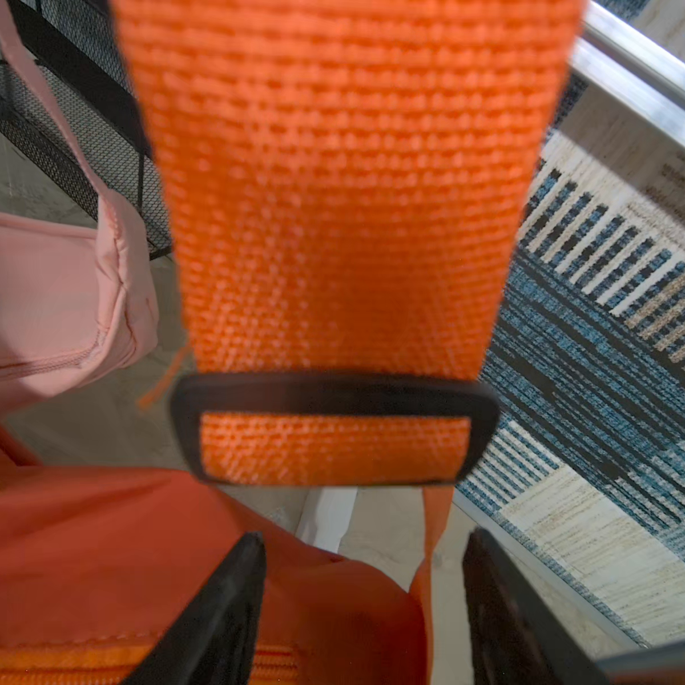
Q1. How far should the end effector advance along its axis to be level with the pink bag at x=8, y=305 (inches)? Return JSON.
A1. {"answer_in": 5.3}

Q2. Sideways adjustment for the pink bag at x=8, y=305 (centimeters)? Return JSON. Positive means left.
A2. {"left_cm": 20.1}

